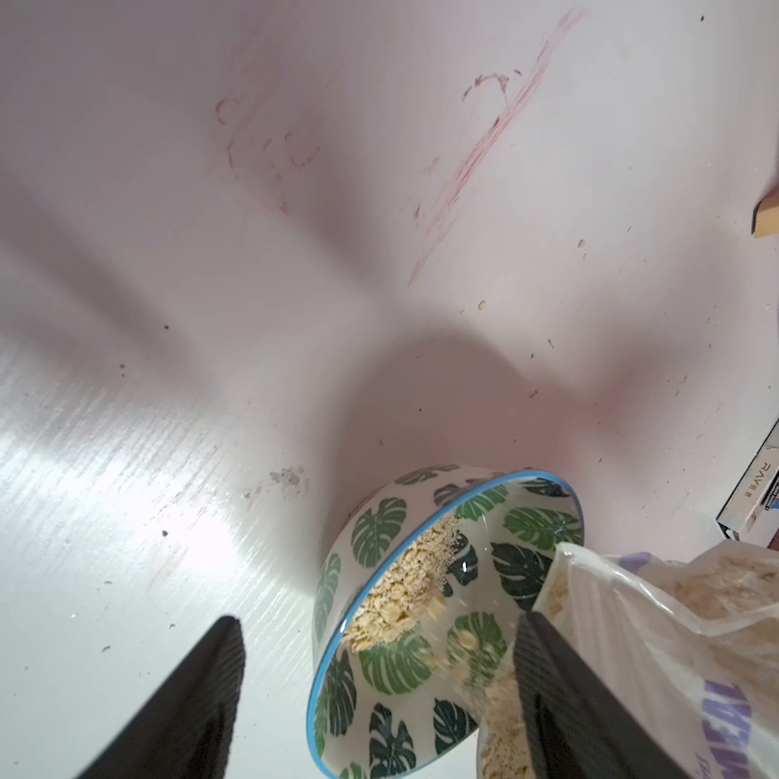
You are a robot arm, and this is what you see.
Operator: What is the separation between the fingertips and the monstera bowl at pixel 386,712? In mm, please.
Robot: About 106 millimetres.
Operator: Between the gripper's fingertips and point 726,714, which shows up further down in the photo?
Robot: Point 726,714.
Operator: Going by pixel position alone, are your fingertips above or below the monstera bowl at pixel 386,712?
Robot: Above.
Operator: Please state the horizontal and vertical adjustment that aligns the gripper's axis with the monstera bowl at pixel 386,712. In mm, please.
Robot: Right: 3 millimetres; down: 99 millimetres.
